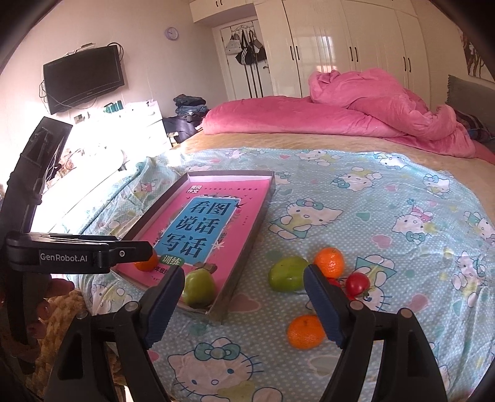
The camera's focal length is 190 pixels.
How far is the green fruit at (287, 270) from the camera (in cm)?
22.1
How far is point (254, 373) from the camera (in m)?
0.143
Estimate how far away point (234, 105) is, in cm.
87.2
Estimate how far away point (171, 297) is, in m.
0.091
